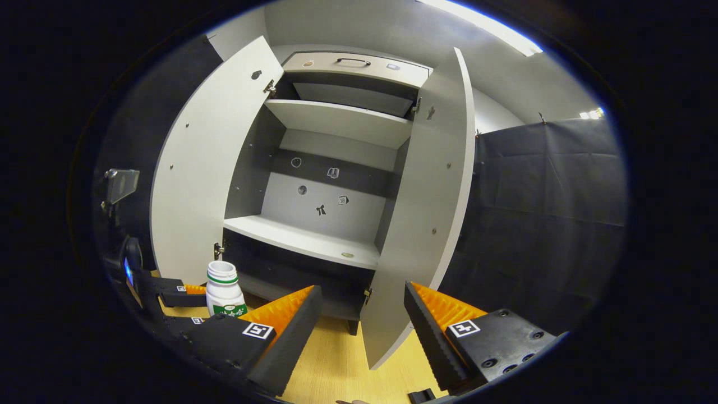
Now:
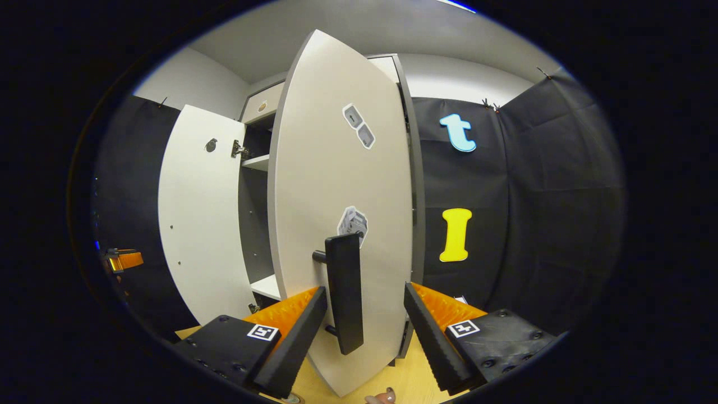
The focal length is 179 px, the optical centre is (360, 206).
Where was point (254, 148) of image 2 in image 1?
[279, 92]
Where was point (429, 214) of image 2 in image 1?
hidden
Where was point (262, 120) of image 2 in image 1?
[301, 74]
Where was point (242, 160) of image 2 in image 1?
[267, 98]
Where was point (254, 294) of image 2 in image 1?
[224, 230]
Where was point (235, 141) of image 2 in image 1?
[272, 81]
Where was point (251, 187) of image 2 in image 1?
[259, 122]
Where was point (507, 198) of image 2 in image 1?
hidden
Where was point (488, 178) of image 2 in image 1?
hidden
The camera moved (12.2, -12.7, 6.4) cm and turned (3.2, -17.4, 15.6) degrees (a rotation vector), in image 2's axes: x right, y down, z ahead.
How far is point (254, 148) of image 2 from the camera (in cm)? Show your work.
Same point in image 1: (279, 92)
Lens distortion: too large to triangulate
Estimated depth: about 50.4 cm
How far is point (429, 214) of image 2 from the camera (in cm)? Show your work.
Same point in image 1: hidden, so can't triangulate
Estimated depth: about 87.7 cm
